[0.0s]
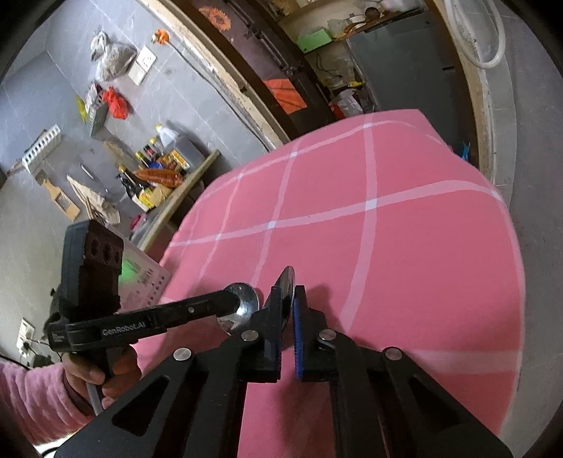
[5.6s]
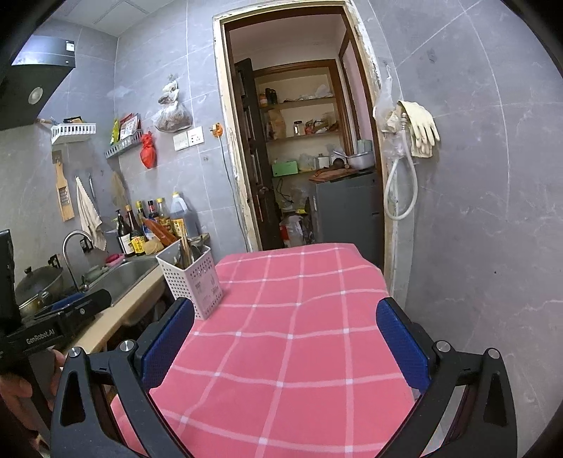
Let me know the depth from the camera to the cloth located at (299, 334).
0.365 metres
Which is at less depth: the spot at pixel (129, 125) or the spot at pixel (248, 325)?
the spot at pixel (248, 325)
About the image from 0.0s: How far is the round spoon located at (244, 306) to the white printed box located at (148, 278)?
0.210 metres
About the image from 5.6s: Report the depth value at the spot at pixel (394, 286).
1.097 metres
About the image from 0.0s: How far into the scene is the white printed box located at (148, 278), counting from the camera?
0.282 metres
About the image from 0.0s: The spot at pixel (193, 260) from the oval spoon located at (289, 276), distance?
0.211 metres
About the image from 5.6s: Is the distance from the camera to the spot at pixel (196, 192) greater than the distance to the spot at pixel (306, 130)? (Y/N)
N
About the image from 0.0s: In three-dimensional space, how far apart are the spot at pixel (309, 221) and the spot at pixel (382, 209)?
0.064 metres
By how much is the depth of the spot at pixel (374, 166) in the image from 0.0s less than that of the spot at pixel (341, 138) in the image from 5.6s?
1.849 metres
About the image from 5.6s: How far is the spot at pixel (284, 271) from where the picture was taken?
0.587 metres
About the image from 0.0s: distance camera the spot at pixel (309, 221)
0.182 metres
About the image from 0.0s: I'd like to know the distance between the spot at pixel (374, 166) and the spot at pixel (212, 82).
0.656 metres
